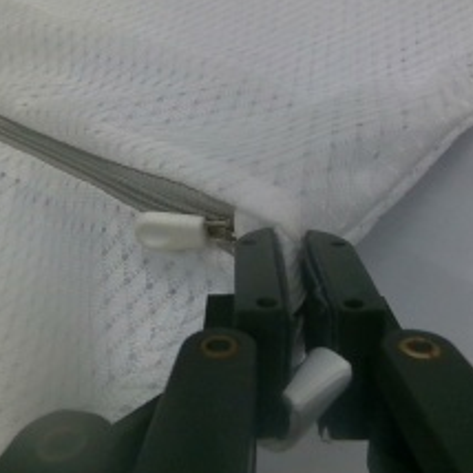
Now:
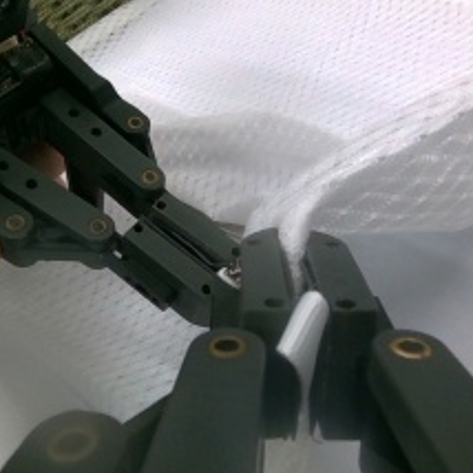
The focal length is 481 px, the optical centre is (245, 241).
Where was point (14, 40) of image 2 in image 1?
out of view
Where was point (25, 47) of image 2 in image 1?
out of view
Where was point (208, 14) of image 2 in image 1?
out of view
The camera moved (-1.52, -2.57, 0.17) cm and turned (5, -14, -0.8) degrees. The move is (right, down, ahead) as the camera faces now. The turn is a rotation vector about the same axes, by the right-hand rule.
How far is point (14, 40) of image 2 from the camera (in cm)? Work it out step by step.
Match in image 1: out of view, so can't triangulate
Depth by eye ≈ 15.0 cm
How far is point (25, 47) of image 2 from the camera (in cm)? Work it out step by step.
Match in image 1: out of view, so can't triangulate
Depth by eye ≈ 15.2 cm
